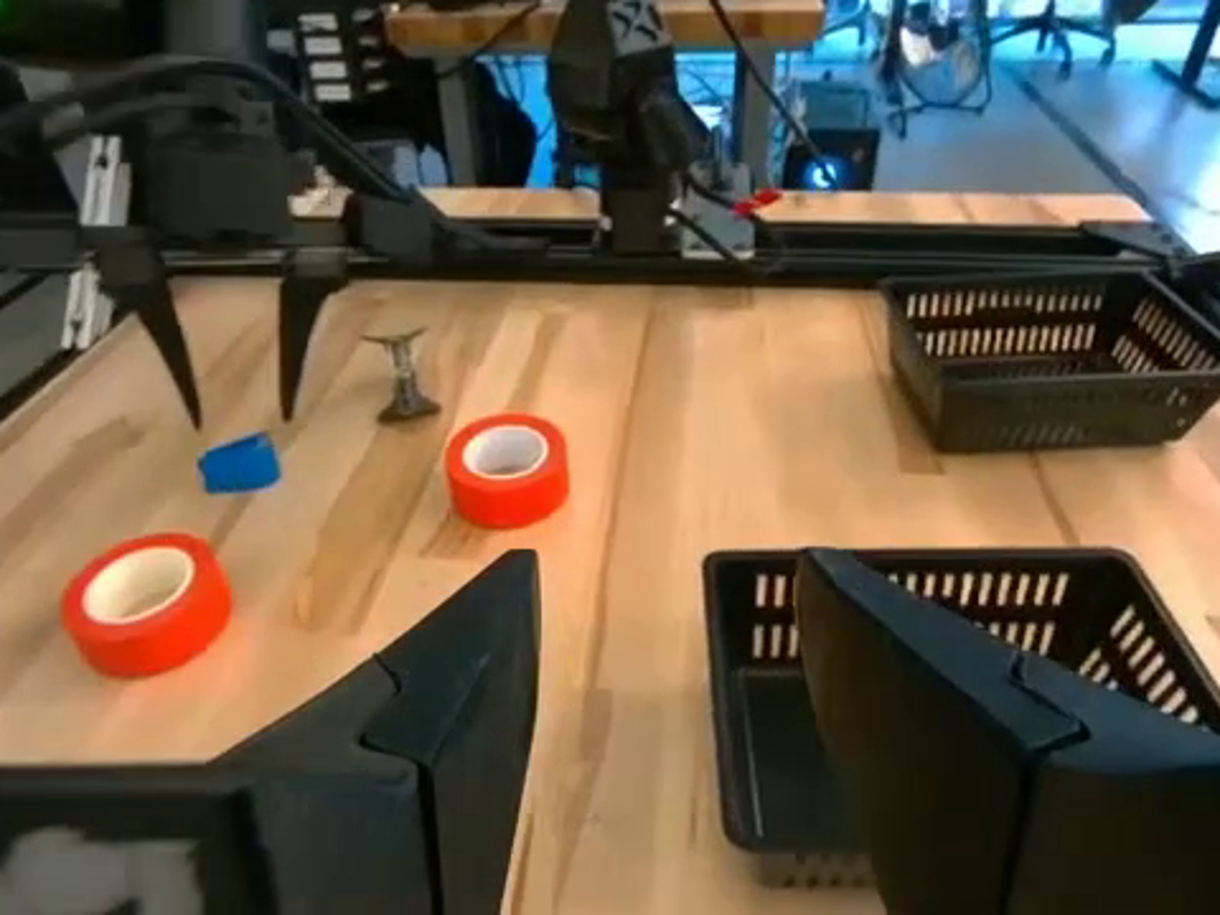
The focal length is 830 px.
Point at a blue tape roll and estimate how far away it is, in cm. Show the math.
Location: (237, 466)
Opposite edges: (202, 479), (274, 455)
Span in the image = √((274 - 202)² + (479 - 455)²) = 76 px
Actual span ≈ 3.8 cm
Depth = focal length · actual span / span in the image = 830 · 3.8 / 76 = 41.5 cm
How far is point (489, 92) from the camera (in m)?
1.729
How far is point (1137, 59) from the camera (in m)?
4.072
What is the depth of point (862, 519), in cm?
39.6
